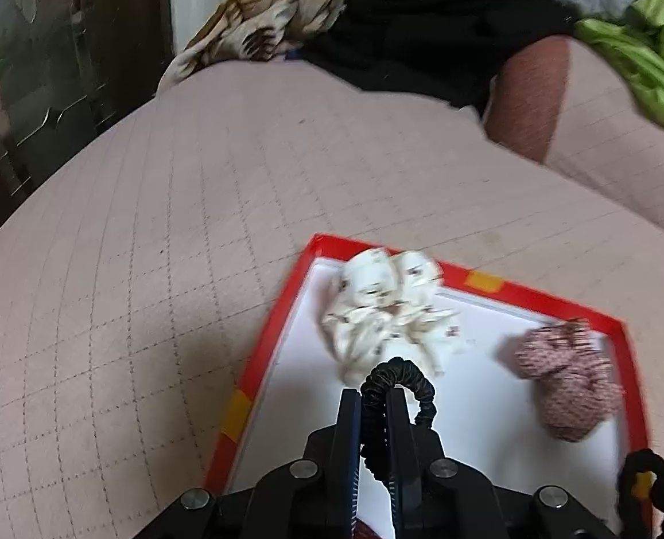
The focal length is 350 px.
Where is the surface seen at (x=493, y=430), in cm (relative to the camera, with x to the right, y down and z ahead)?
(9.5, 9.6, 17.9)

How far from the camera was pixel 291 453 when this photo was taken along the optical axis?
0.553ft

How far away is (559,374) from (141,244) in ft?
1.104

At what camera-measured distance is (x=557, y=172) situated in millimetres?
457

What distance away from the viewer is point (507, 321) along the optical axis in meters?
0.237

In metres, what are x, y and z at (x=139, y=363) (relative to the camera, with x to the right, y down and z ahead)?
(-0.131, 0.058, 0.205)

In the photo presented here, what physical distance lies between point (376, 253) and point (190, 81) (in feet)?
1.811

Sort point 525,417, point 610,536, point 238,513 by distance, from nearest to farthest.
point 610,536, point 238,513, point 525,417

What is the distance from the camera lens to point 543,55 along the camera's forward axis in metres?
0.404

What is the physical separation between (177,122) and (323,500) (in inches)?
19.67

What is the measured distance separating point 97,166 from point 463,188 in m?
0.455

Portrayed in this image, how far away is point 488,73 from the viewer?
47.2 centimetres

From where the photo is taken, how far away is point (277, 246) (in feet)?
0.920

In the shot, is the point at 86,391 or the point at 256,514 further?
the point at 86,391

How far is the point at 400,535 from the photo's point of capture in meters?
0.059

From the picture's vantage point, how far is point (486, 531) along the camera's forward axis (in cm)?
4.9

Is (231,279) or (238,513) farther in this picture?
(231,279)
